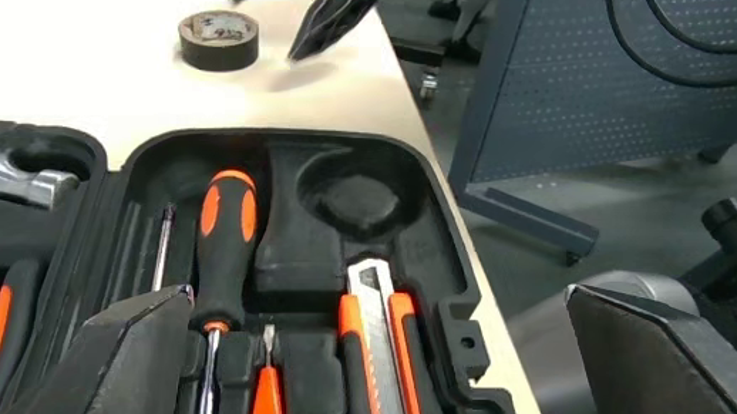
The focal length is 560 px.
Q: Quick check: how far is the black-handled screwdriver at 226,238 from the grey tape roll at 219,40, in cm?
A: The actual distance between the black-handled screwdriver at 226,238 and the grey tape roll at 219,40 is close to 18.3 cm.
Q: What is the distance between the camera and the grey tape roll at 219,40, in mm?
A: The grey tape roll at 219,40 is at a depth of 349 mm.
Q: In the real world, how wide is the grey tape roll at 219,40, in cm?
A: The true width of the grey tape roll at 219,40 is 4.7 cm.
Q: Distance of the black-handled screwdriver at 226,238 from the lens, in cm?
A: Seen from the camera, the black-handled screwdriver at 226,238 lies at a depth of 22.5 cm.
